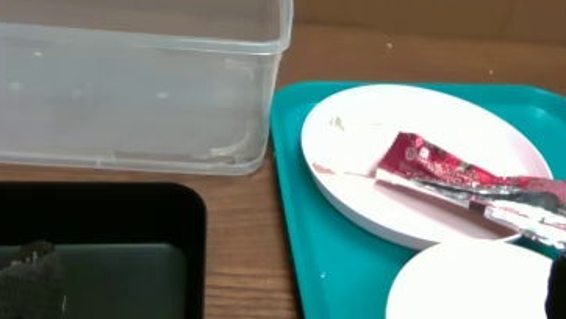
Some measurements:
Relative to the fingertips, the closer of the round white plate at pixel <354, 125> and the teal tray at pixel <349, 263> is the teal tray.
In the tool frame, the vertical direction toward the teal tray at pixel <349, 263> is down.
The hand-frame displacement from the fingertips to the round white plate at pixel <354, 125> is 1.5 inches to the right, 5.4 inches down and 11.4 inches forward.
